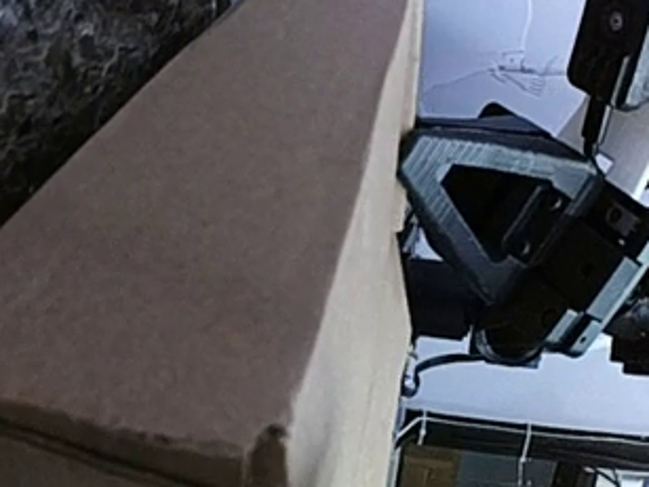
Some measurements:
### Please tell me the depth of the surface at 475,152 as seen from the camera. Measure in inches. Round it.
It's 9in away.

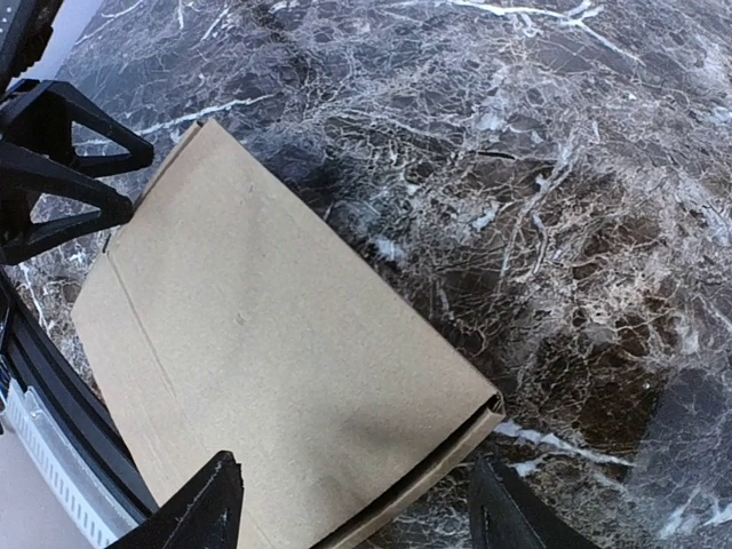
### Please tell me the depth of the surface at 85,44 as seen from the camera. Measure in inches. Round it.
It's 17in away.

